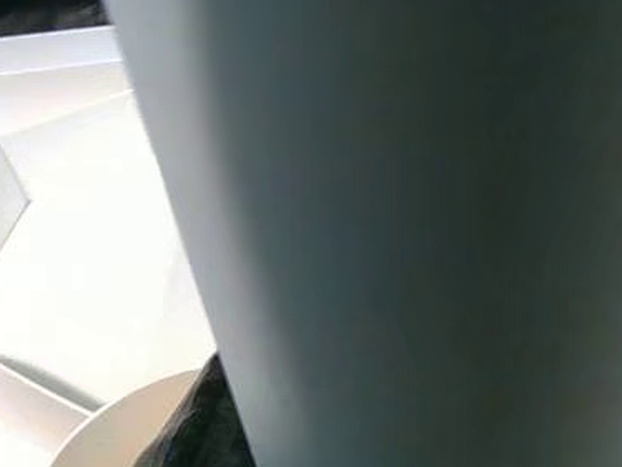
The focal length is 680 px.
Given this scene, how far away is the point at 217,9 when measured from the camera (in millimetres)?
42

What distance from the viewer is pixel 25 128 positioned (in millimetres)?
289

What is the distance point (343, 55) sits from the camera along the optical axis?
4.0 cm

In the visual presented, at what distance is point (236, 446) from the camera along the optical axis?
0.064 metres

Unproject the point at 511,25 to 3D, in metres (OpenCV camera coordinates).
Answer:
(0.012, -0.012, 0.038)

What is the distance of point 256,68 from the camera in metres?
0.042

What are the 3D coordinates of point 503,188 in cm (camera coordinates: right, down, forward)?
(1.2, -0.3, 4.2)

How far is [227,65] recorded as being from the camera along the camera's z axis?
1.71 inches

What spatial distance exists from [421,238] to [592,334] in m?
0.016

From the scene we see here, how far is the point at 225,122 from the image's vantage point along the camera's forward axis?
0.151 feet

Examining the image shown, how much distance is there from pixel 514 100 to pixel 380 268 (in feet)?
0.048

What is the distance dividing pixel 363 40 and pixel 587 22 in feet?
0.043

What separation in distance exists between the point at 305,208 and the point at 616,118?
0.82 inches

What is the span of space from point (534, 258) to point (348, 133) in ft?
0.050

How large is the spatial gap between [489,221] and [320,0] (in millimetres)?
17

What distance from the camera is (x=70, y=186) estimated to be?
27.5 centimetres

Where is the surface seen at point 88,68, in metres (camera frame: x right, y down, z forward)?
(-0.096, -0.072, 0.304)

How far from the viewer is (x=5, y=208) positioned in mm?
267
